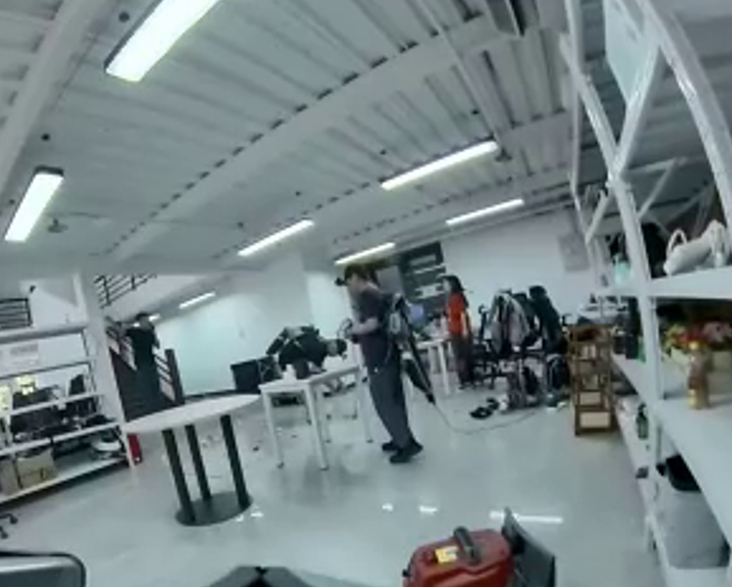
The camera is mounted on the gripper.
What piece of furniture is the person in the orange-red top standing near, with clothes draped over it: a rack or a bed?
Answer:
Rack
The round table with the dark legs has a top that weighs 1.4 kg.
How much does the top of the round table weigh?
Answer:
The top of the round table weighs 1.4 kg.
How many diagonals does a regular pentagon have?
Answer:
A regular pentagon has five diagonals.
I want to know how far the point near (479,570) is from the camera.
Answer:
78 cm
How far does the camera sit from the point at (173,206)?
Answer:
388 cm
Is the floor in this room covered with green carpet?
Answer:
No, the floor is smooth, shiny and pale grey.
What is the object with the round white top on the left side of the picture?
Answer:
It is a table with dark legs and a round dark base.
